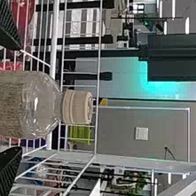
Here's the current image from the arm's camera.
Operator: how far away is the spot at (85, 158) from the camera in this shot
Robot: approx. 37.4 centimeters
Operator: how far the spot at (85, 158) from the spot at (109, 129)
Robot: approx. 168.7 centimeters
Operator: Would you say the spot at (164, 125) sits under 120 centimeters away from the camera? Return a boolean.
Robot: false
